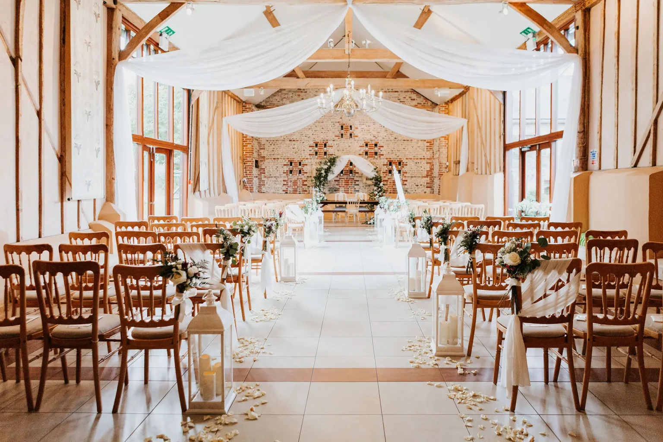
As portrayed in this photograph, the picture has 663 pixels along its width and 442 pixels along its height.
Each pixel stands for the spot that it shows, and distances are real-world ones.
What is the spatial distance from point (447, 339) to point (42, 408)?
2.83 metres

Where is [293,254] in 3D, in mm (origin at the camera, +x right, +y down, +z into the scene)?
(-539, 478, 6762)

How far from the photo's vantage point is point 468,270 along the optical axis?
4.17 meters

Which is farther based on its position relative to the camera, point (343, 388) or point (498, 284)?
point (498, 284)

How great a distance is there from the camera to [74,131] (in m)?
5.85

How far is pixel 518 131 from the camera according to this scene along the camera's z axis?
404 inches

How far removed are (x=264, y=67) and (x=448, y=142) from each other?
34.2 ft

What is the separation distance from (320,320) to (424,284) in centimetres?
155

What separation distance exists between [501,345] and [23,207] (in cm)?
498

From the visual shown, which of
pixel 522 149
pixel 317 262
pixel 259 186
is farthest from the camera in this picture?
pixel 259 186

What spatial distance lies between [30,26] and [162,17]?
1886mm

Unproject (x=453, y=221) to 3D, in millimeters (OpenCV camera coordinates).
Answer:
(1524, 3, 5941)

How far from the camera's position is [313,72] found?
14406 millimetres

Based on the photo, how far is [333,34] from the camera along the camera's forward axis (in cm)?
1419

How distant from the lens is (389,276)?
6.78 metres

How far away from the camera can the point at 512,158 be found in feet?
35.0

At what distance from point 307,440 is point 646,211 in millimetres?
4896

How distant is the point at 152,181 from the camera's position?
9.25 meters

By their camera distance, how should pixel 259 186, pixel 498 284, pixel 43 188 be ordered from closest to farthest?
pixel 498 284, pixel 43 188, pixel 259 186

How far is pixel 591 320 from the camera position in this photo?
2857 mm

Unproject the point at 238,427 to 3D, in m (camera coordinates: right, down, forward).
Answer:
(-0.52, 1.16, 2.65)

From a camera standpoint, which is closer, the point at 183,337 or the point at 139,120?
the point at 183,337

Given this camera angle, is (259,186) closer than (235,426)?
No
